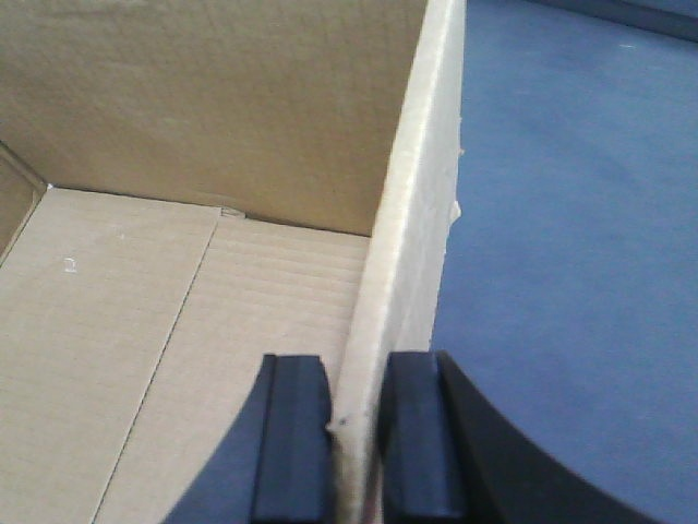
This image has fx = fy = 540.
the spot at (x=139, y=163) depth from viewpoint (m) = 0.334
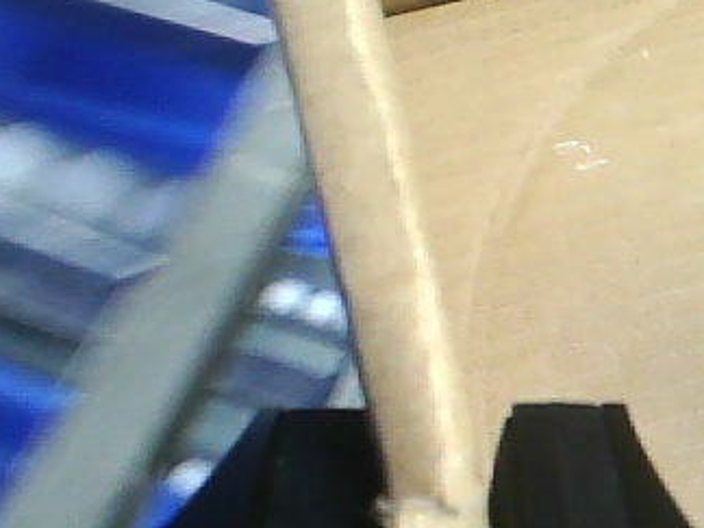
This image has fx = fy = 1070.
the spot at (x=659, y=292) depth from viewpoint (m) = 0.282
